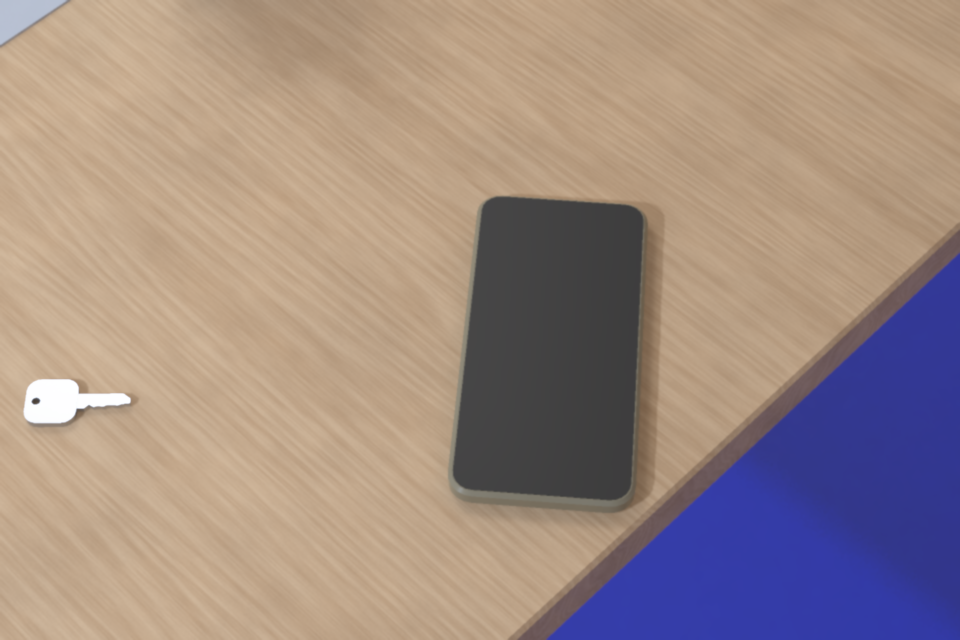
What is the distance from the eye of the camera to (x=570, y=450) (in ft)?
2.513

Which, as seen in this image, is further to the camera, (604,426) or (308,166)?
(308,166)

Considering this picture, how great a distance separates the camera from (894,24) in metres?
0.919

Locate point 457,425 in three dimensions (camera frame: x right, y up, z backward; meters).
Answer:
(-0.009, -0.043, -0.773)

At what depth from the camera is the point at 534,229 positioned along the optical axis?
83.3cm

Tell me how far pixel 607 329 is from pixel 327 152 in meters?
0.162

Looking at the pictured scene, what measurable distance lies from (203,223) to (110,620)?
0.196 m

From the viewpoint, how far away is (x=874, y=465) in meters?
1.644

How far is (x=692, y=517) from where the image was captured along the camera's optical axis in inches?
63.50

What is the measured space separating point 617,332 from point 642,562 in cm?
81.5

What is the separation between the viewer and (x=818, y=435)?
1662 millimetres

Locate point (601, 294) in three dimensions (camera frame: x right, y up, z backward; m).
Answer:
(0.052, 0.011, -0.812)

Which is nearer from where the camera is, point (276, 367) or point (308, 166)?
point (276, 367)

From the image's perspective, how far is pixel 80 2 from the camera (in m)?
0.927

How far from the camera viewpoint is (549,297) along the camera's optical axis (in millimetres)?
811

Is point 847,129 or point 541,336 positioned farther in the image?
point 847,129

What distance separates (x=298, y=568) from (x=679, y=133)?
10.97 inches
